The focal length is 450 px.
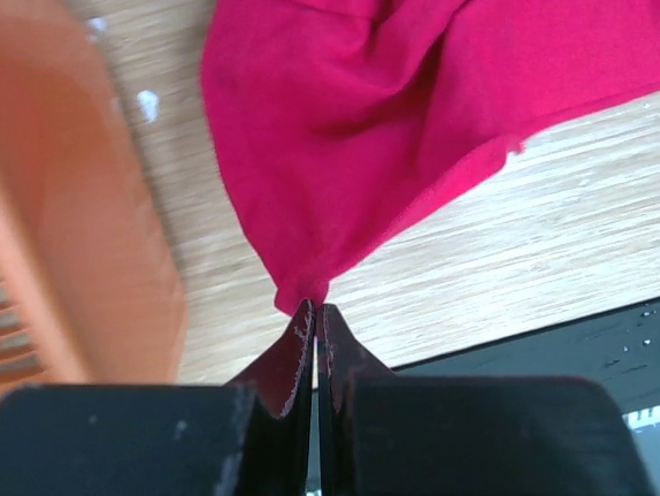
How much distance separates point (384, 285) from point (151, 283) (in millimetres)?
156

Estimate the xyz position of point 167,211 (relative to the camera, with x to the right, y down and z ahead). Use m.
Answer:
(-0.100, -0.023, 0.276)

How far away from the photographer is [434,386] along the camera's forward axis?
0.034 m

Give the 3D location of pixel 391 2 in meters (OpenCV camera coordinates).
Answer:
(0.032, -0.126, 0.232)

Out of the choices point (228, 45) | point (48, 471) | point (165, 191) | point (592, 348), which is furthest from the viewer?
point (592, 348)

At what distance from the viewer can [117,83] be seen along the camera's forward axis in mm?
246

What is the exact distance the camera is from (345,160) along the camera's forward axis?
248 mm

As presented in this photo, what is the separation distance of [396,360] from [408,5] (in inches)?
9.25

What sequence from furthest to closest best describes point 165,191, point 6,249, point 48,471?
point 165,191
point 6,249
point 48,471

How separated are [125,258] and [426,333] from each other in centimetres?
22.0

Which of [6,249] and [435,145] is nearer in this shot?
[6,249]

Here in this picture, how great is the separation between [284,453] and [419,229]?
25.8 cm

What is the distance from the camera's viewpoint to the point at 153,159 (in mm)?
264

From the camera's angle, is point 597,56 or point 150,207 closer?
point 150,207

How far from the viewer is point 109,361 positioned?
0.477ft

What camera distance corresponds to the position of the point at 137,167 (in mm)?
230

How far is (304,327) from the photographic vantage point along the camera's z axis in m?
0.120

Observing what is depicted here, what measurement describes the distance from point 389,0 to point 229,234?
160 millimetres

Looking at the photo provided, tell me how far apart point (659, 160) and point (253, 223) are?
0.266m

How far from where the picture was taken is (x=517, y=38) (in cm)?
24.9

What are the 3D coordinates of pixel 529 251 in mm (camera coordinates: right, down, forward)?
(138, 2, 312)

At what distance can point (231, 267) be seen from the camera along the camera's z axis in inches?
11.63

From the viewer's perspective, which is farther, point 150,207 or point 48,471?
point 150,207
